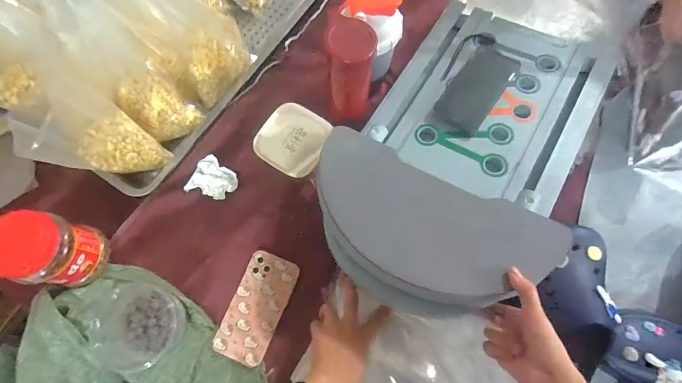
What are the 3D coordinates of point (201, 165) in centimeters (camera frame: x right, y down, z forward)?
(-23.2, -4.4, 60.2)

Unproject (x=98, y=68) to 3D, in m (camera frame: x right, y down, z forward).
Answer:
(-0.363, -0.185, 0.543)

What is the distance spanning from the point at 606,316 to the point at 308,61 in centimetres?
62.1

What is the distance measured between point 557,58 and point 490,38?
0.110m

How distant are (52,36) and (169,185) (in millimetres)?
262

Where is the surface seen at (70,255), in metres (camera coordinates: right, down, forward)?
(-0.375, 0.089, 0.502)

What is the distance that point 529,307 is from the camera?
39.5 cm

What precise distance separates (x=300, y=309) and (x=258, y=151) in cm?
25.7

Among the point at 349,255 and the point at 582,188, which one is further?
the point at 582,188

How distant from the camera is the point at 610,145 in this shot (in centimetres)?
62.0

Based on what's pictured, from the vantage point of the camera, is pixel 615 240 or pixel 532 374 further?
pixel 615 240

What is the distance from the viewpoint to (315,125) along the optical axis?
0.584 m

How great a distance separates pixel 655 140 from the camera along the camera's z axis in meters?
0.558

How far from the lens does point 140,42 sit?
55.5 centimetres

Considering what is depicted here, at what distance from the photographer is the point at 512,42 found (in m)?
0.604

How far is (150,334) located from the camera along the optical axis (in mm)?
529

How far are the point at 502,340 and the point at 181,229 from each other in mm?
496

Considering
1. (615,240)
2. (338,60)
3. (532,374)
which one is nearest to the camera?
(532,374)

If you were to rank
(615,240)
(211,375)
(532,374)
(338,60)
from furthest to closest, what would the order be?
1. (615,240)
2. (211,375)
3. (338,60)
4. (532,374)

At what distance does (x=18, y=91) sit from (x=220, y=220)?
36.0cm

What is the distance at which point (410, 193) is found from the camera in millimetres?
497

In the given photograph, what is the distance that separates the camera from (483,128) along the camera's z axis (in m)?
0.546
